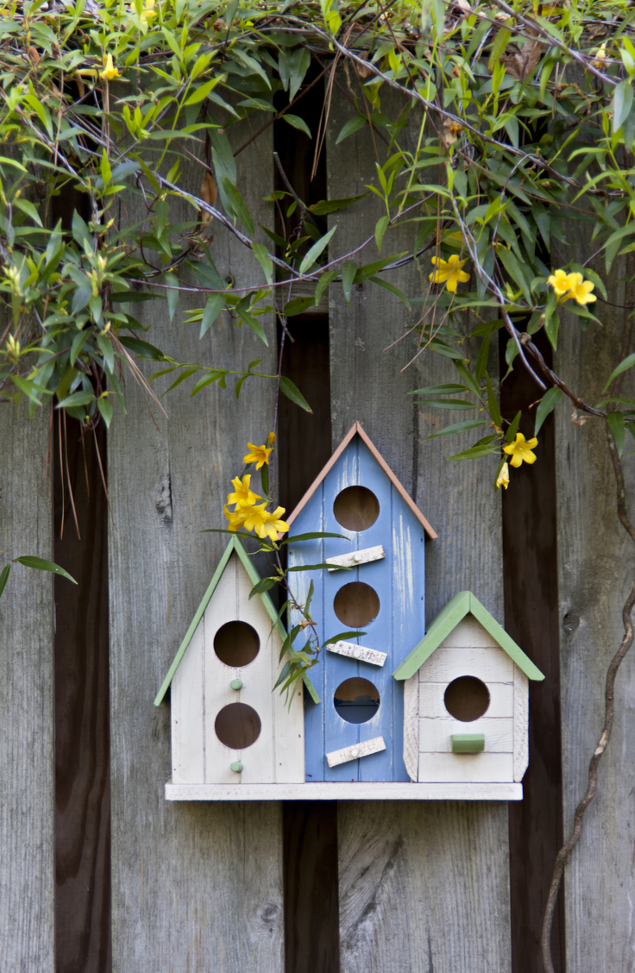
(1) What is the true 3D distance from the white birdhouse with green trim at column 233, row 691 to the blue birdhouse at column 358, row 606 in centimeters? Number only.
Solution: 12.7
(2) How much jaw opening does the white birdhouse with green trim at column 233, row 691 require in centimeters? Number only.
Solution: 11.4
(3) The cream birdhouse with green roof at column 467, row 700 vs the white wooden base shelf: which is larger in real life?
Solution: white wooden base shelf
(4) For a 6 cm opening, is the blue birdhouse at column 358, row 606 narrow enough? Reply YES or NO.
Solution: NO.
(5) In the real world, how long is the blue birdhouse at column 358, row 606 in centimeters? Number only.
Solution: 28.1
(6) Along its longest axis, how long is the white birdhouse with green trim at column 233, row 691 in centimeters? Number only.
Solution: 20.8
(7) Not the length, the width: how wide is the cream birdhouse with green roof at column 467, row 700 in centimeters? Number only.
Solution: 9.7
